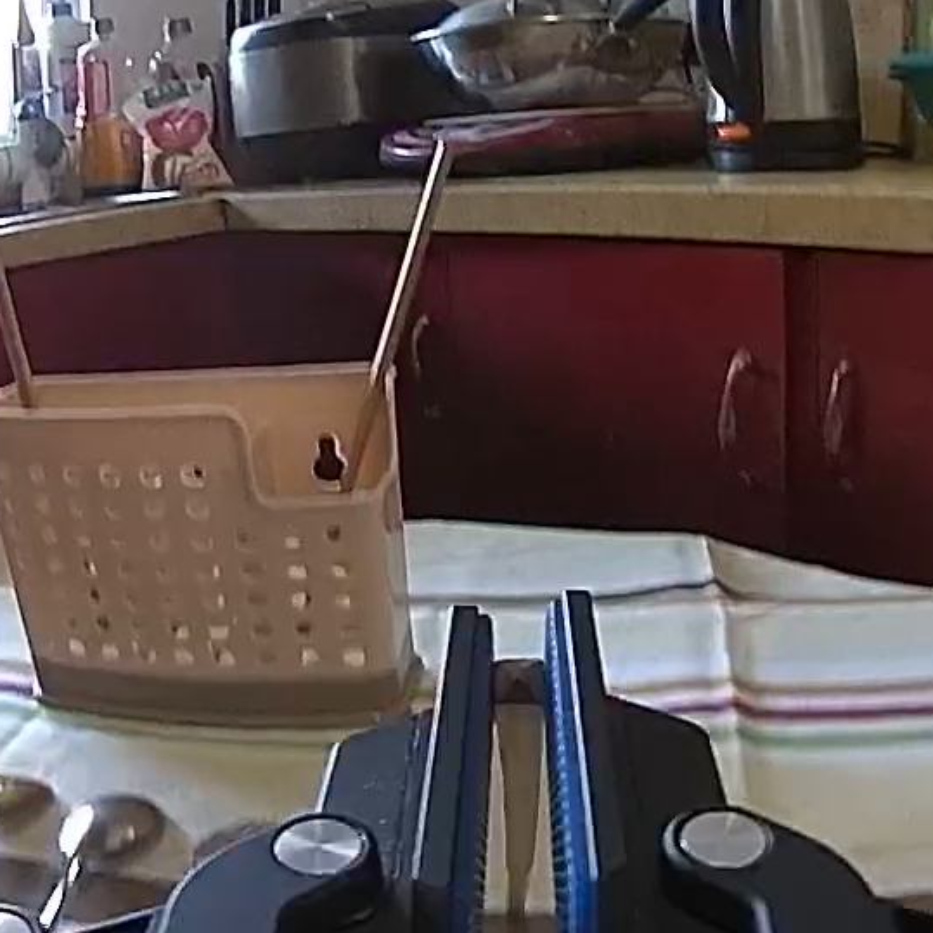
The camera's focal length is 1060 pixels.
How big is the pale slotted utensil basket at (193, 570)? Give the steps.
True size ≈ 15.8 cm
Opposite edges: (186, 372), (199, 720)
Size in pixels = √((199 − 186)² + (720 − 372)²) = 348 px
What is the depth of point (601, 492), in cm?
91.4
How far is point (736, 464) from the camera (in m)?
0.810
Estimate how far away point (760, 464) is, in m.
0.795
